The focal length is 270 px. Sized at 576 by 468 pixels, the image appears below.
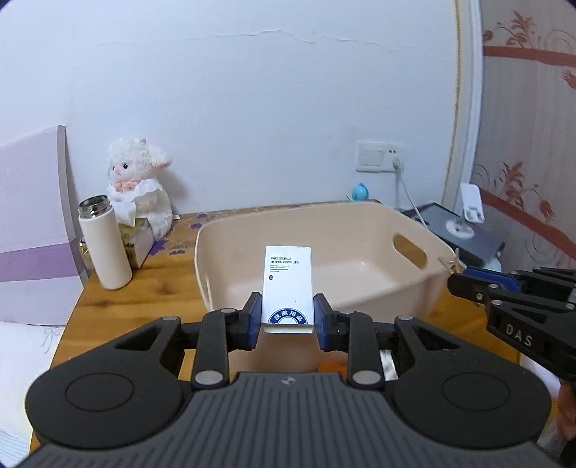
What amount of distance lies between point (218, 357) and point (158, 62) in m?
0.67

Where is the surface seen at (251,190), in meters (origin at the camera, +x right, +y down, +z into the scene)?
(-0.100, -0.118, 0.700)

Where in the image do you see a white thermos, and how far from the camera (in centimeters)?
(104, 244), 35.4 centimeters

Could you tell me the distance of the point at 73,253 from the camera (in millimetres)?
524

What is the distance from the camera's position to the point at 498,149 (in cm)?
65.5

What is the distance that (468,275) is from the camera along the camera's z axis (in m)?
0.17

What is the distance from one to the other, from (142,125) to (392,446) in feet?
2.29

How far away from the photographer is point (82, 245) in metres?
0.41

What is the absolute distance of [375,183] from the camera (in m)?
0.79

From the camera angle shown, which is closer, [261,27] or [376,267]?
[376,267]

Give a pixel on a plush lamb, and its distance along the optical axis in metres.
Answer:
[138, 187], 0.489 metres

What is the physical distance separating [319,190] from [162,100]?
48.8 cm

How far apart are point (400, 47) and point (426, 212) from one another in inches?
20.86

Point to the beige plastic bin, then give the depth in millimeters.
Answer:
[364, 230], 448 millimeters

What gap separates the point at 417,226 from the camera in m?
0.36

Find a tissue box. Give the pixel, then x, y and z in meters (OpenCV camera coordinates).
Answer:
(138, 241), at (-0.288, 0.011, 0.455)

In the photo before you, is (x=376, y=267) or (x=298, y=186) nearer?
(x=376, y=267)

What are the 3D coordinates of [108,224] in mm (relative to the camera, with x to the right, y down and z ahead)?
(-284, -17, 353)

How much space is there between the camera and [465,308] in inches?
14.44

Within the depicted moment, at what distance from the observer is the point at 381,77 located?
63.0 cm

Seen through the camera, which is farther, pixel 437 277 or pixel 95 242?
pixel 95 242
